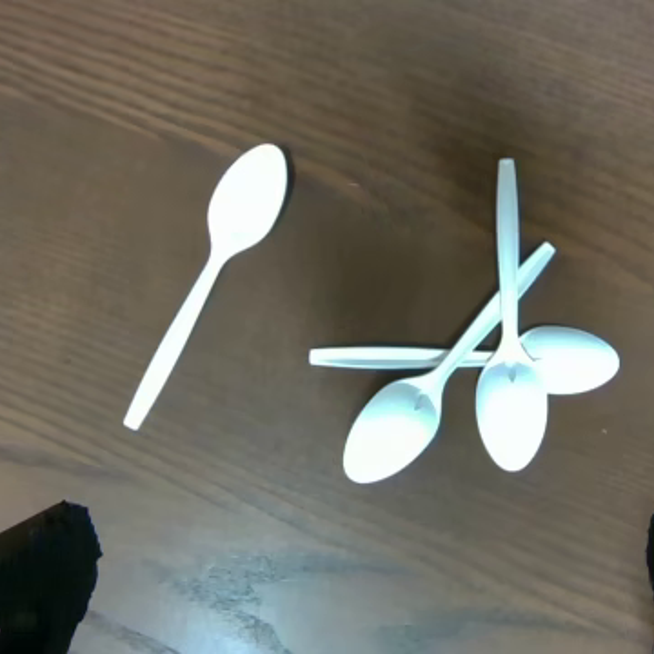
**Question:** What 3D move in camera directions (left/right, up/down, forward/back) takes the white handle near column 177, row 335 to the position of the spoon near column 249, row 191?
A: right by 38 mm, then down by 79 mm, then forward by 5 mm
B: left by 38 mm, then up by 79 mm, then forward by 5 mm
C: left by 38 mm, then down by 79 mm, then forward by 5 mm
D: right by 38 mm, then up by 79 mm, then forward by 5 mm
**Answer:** D

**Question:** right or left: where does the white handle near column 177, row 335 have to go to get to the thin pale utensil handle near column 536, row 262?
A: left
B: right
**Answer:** B

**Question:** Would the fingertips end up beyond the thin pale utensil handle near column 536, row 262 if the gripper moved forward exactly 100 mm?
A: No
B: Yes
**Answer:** A

